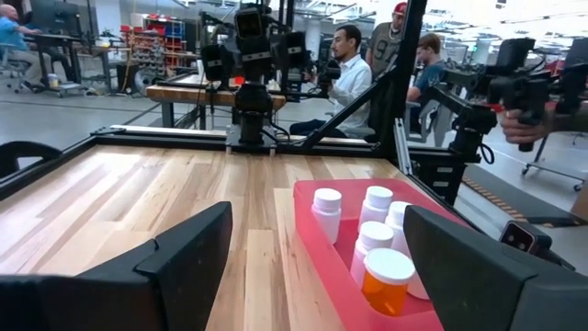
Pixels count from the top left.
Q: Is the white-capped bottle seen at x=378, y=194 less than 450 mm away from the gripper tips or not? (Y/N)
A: Y
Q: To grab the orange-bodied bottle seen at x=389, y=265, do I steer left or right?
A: right
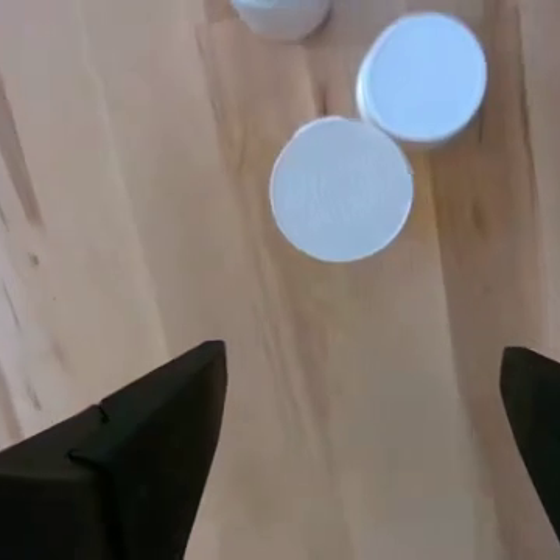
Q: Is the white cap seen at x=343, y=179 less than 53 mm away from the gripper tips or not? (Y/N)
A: N
